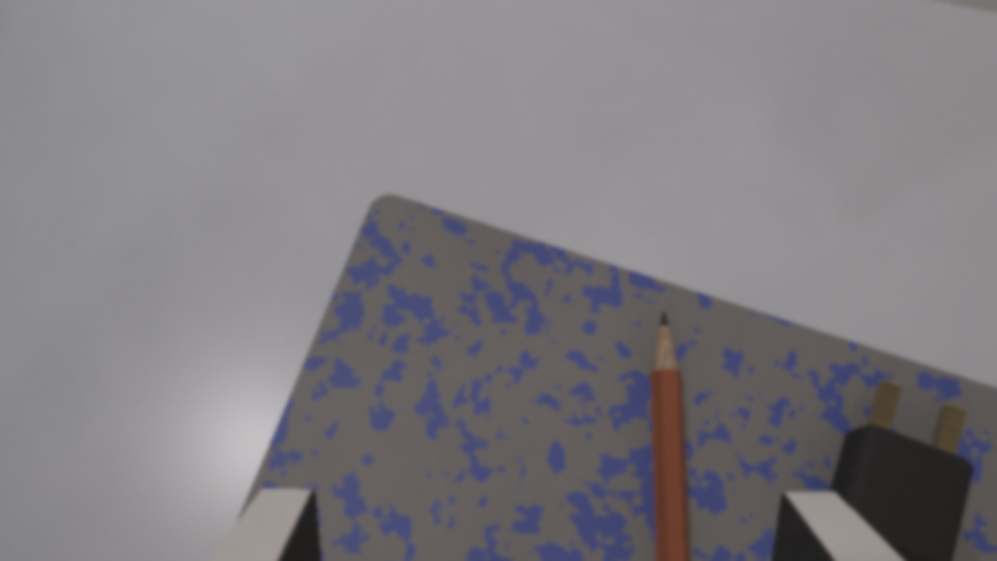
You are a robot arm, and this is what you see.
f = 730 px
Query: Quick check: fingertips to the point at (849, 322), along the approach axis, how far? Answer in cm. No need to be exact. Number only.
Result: 13
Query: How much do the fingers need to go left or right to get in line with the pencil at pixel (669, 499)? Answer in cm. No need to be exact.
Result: 5 to the right
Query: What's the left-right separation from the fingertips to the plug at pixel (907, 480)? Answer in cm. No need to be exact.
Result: 12 to the right
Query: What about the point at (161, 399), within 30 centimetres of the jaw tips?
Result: Yes.
